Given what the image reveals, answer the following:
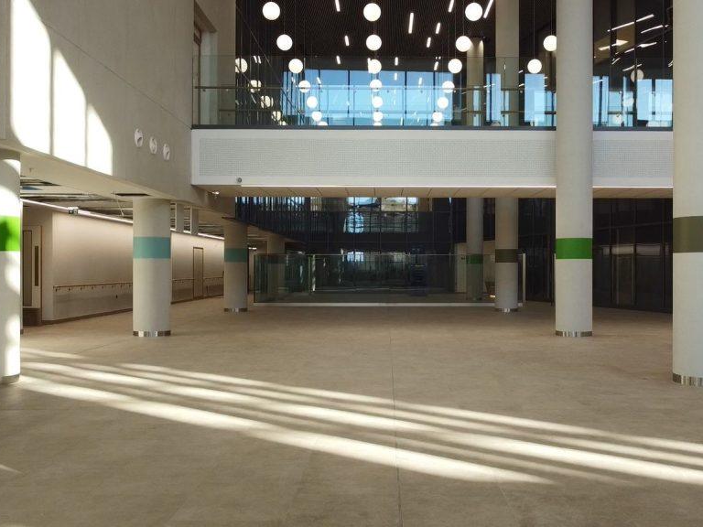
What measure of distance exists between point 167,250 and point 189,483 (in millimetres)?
12444

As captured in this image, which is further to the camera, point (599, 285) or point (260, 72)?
point (599, 285)

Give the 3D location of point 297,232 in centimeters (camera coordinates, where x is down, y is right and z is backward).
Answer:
(-183, -318, -4291)

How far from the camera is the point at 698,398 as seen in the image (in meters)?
8.70

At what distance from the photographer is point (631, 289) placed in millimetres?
26627

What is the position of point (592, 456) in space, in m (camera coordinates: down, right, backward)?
(1.69, 2.11, -6.12)

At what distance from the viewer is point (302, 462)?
240 inches

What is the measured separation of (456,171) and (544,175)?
2.23 m

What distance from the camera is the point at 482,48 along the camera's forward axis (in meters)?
32.7

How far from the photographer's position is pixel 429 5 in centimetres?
2618

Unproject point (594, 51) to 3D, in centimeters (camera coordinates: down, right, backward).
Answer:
(-857, 983, -2825)

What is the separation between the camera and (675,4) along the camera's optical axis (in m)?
10.1

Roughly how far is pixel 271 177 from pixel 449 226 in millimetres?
28272

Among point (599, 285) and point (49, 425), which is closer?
point (49, 425)

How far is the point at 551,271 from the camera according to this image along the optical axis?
32.0 metres

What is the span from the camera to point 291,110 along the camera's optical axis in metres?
18.7

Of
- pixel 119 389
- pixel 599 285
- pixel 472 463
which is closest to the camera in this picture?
pixel 472 463

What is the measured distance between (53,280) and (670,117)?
17.5 metres

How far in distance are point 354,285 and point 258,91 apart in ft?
46.7

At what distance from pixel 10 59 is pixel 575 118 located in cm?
1228

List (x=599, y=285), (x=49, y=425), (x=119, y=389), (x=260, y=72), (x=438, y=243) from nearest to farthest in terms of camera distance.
(x=49, y=425) → (x=119, y=389) → (x=260, y=72) → (x=599, y=285) → (x=438, y=243)

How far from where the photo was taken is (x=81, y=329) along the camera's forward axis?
63.8 ft

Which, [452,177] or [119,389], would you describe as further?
[452,177]
